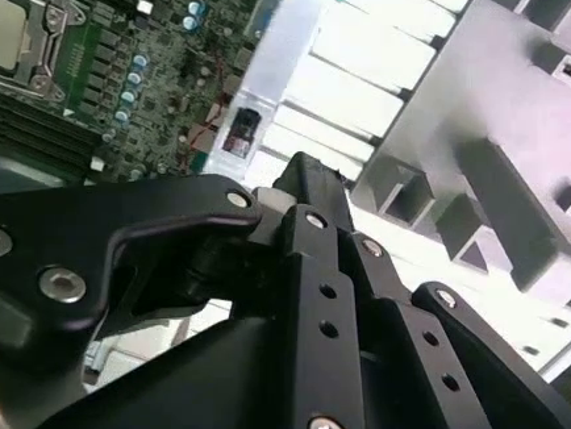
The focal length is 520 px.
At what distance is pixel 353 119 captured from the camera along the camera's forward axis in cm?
37.1

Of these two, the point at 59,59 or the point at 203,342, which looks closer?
the point at 203,342

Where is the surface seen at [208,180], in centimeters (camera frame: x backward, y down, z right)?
(-11.8, -0.8, -1.7)

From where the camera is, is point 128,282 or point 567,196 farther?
point 567,196

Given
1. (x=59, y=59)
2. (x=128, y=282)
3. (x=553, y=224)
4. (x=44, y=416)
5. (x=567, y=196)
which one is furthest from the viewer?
(x=567, y=196)

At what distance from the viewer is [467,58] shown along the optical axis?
34.1 cm

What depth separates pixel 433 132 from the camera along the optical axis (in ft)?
1.210

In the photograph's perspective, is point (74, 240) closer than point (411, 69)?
Yes

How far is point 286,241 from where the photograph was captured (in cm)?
11.3

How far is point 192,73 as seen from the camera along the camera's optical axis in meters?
0.336

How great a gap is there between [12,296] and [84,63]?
304mm

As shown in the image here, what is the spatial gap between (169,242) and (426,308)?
0.060 m

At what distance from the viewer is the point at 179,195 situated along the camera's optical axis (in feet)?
0.351

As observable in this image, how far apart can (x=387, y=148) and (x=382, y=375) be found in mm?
299

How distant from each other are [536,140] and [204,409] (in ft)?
1.187

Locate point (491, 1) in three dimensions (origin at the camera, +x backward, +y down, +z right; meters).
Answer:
(-0.322, -0.132, 0.127)

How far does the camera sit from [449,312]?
0.116 meters

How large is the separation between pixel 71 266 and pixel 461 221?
348 mm

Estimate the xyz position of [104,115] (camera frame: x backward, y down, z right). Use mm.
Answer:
(-353, -68, -124)

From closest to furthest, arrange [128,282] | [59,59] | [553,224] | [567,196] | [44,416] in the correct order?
[44,416]
[128,282]
[553,224]
[59,59]
[567,196]

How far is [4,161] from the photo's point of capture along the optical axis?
14.61 inches

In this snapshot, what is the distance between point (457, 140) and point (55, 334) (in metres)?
0.346

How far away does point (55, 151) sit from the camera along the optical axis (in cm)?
36.7
